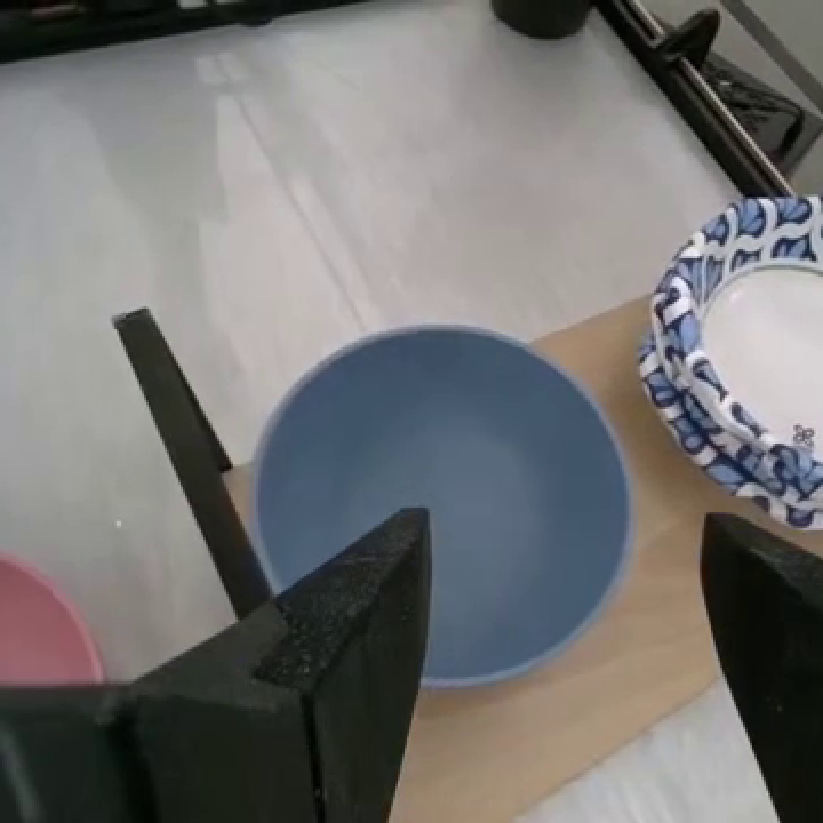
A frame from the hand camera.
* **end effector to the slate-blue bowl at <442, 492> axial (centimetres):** 19.6
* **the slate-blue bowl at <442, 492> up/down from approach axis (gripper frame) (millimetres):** 91 down
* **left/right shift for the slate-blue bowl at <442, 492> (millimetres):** 39 to the left
